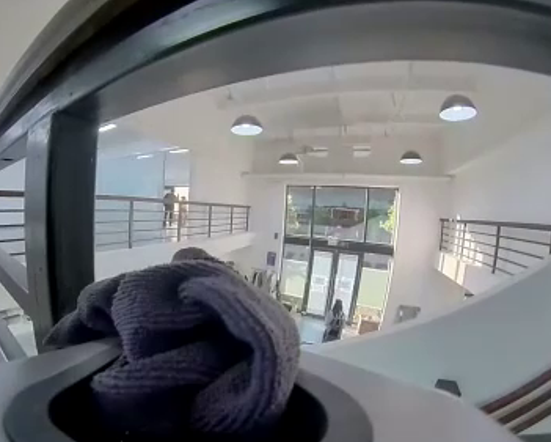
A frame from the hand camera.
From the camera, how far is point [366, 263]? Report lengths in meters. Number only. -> 7.01
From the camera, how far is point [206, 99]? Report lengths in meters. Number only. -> 4.91
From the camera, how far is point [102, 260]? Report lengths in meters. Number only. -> 2.66
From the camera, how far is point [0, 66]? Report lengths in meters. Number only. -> 1.09
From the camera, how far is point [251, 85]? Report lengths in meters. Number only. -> 4.64
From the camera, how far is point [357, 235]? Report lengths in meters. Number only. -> 7.05
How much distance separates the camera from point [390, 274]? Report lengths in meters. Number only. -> 6.77
